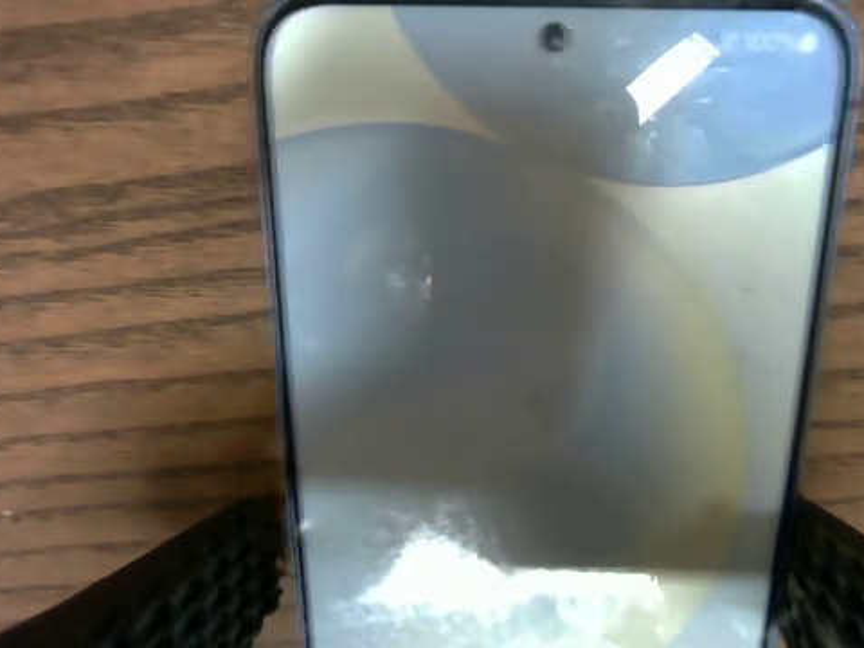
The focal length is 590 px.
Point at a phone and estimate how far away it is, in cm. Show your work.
Pixel: (542, 326)
Endpoints: (278, 324), (821, 324)
Apparent size = 821 − 278 = 543 px
Real size ≈ 7.4 cm
Distance from the camera = focal length × real size ÷ apparent size = 590 × 7.4 ÷ 543 = 8.0 cm
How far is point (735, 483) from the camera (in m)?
0.08
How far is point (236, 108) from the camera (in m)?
0.08
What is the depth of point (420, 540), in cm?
8.6
